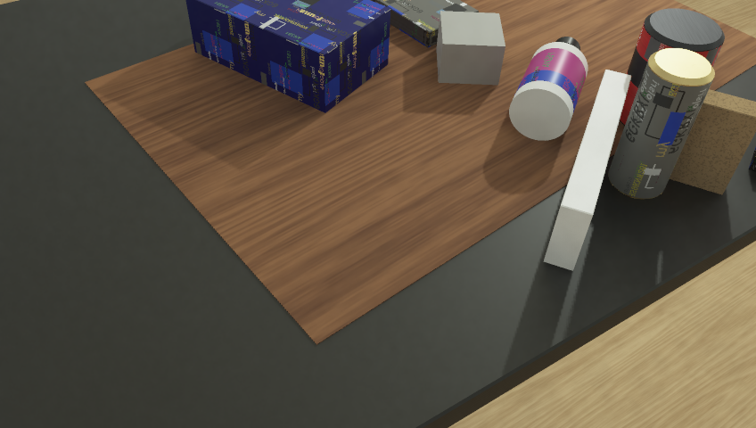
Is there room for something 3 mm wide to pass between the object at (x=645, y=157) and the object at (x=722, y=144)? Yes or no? Yes.
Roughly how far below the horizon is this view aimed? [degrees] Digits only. 45
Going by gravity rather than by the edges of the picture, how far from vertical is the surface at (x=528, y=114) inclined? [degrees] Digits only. 0
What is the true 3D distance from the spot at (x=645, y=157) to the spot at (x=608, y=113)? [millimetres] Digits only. 52
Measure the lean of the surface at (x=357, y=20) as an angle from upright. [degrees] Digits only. 90
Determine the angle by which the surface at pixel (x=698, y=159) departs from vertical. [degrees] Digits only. 0
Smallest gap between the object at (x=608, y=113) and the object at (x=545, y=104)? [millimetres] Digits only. 17
